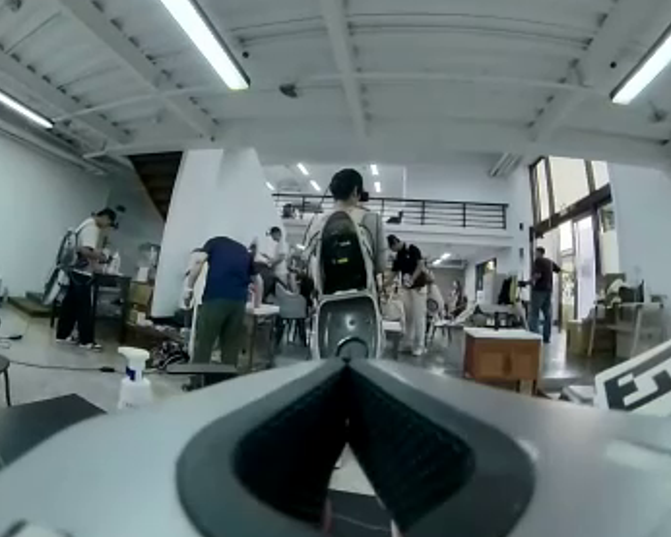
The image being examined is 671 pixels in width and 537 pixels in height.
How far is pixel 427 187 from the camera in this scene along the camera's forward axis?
15.539 ft

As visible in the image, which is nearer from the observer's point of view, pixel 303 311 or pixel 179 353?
pixel 179 353

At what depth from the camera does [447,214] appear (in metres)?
4.718

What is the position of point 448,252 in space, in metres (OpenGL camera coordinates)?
(1.981, 0.239, -4.905)

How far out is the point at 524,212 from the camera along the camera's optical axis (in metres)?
4.474

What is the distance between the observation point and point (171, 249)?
3.570m

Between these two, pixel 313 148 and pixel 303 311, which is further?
pixel 303 311

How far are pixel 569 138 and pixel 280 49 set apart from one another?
3.154 m

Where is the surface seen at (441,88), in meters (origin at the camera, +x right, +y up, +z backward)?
(0.975, 1.642, -2.264)

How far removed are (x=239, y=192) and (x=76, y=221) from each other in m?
2.876

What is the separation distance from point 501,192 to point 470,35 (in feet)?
11.588

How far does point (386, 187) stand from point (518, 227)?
2433 millimetres

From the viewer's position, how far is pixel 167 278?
3.592 meters

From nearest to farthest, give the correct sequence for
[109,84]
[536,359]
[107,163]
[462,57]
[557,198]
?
[462,57] → [536,359] → [109,84] → [107,163] → [557,198]

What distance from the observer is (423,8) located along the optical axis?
1435 mm

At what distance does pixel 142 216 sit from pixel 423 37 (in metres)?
5.076

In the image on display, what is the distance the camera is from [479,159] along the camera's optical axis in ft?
14.075

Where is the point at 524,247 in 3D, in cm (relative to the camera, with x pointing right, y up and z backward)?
(326.8, 28.6, -451.0)

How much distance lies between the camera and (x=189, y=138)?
3.326m

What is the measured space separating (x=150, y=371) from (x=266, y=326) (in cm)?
134.1

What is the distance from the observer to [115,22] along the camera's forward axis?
1596 millimetres

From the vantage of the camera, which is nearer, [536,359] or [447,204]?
[536,359]

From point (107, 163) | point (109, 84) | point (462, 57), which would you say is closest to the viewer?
point (462, 57)
